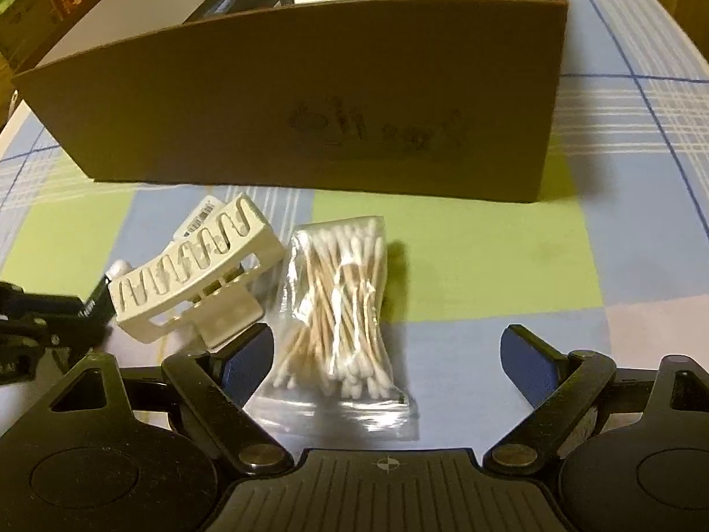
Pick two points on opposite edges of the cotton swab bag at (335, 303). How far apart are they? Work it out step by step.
Physical span ≈ 9.1 cm
Edges: (329, 424), (340, 220)
Span in the image = √((340 − 329)² + (424 − 220)²) = 204 px
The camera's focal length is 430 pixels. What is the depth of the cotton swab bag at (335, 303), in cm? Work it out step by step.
Distance = focal length × physical span / span in the image = 430 × 9.1 / 204 = 19.2 cm
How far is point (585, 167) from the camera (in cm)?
22.8
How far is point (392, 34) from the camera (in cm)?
14.9
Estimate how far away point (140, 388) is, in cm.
7.6
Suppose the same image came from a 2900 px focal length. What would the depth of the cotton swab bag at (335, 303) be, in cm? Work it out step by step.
Distance = focal length × physical span / span in the image = 2900 × 9.1 / 204 = 129.4 cm
